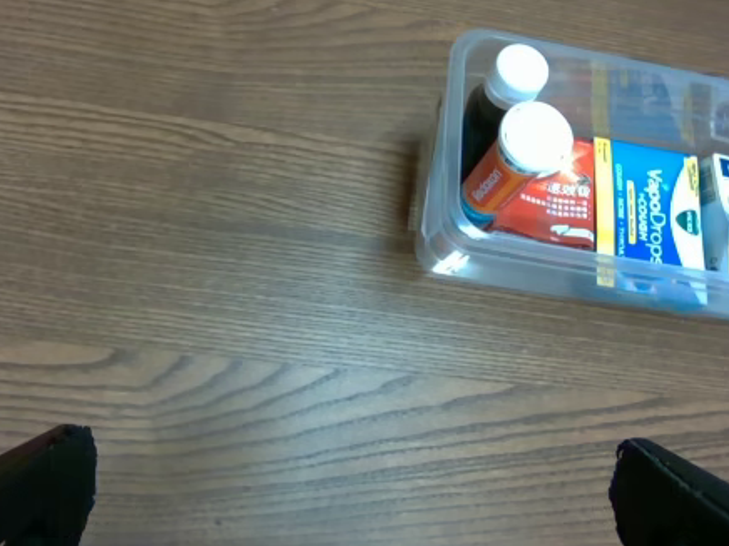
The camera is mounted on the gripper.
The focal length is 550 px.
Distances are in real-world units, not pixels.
How far is it from point [691, 321] over to point [47, 246]? Answer: 44.1 centimeters
Estimate the distance between the camera and point [94, 283]. Answer: 32.7 centimeters
Which one is farther, camera-wise: point [681, 22] or point [179, 101]? Answer: point [681, 22]
At what distance from the camera does point [47, 246] appear? Answer: 32.7 centimeters
